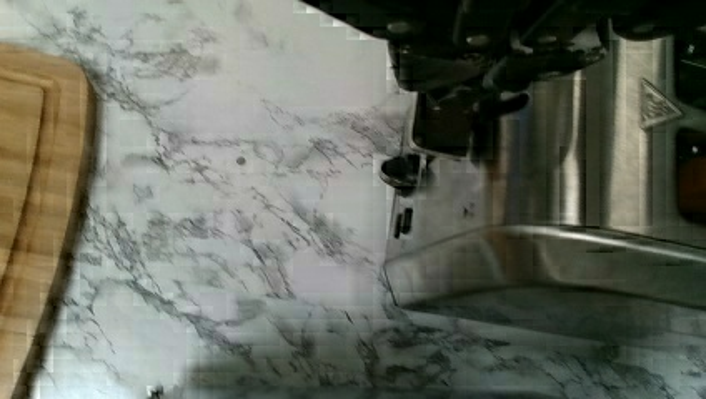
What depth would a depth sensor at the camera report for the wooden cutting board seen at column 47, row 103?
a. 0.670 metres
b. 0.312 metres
b. 0.312 metres

